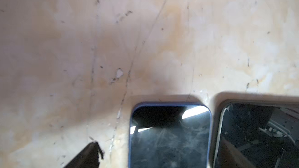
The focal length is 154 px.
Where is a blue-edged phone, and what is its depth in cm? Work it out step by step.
Location: (169, 154)
Opposite edges: (128, 149), (207, 149)
Apparent span = 207 − 128 = 79 px
Real span ≈ 7.1 cm
Depth = focal length × real span / apparent span = 154 × 7.1 / 79 = 13.8 cm
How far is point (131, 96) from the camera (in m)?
0.136
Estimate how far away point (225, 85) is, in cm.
14.7
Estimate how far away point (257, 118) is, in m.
0.147
